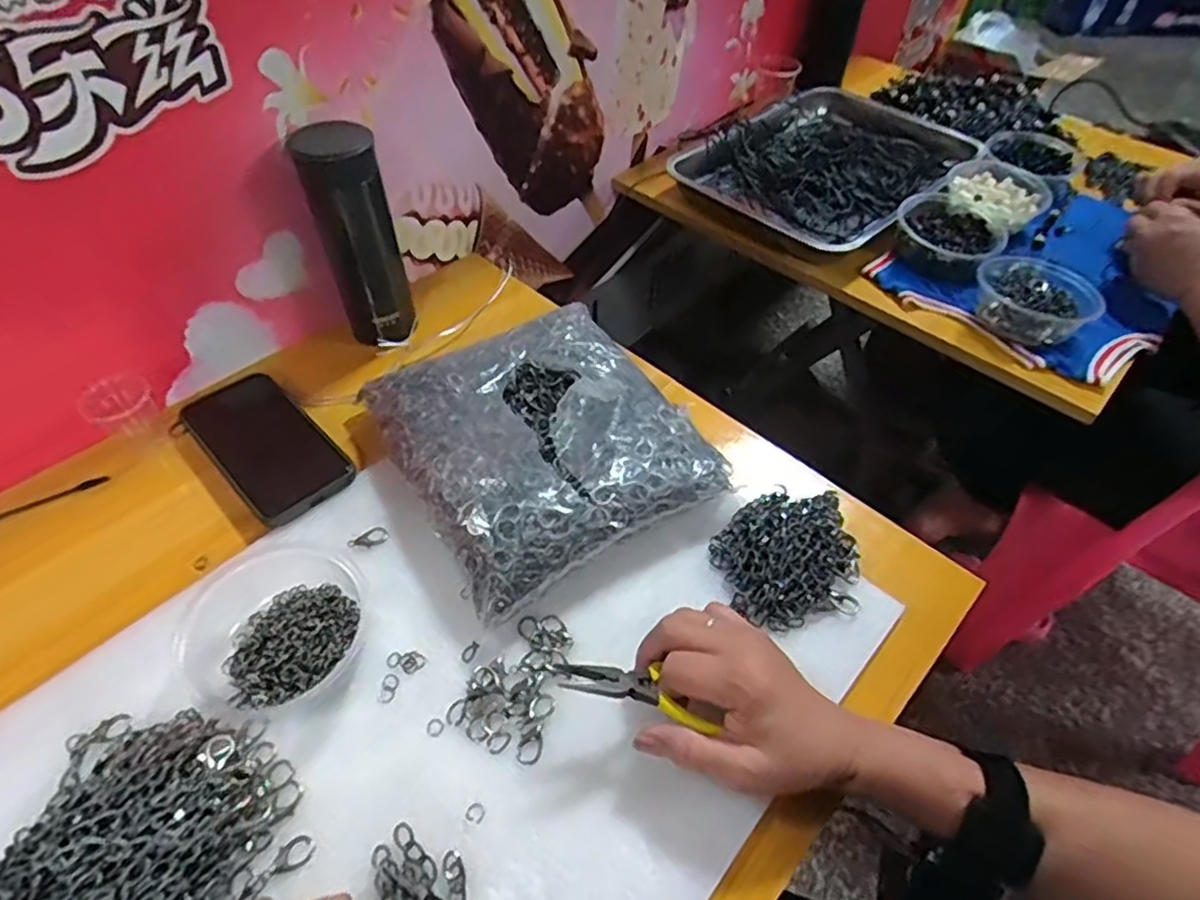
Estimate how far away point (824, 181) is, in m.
0.815
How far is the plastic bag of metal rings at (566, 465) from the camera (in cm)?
53.5
